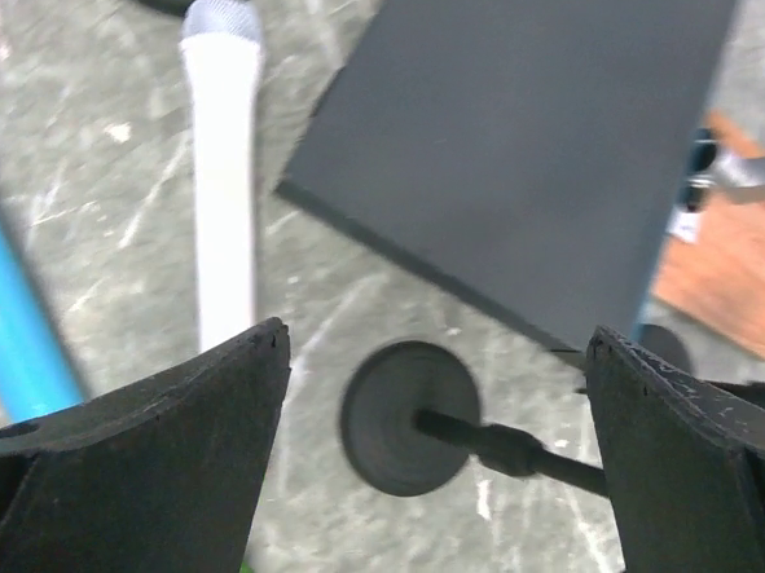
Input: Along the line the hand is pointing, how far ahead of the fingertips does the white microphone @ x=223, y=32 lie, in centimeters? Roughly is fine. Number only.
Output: 23
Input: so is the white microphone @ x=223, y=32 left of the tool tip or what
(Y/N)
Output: Y.
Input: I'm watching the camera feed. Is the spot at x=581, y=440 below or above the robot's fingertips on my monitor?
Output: Below.
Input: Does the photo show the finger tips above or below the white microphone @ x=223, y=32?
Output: Below.
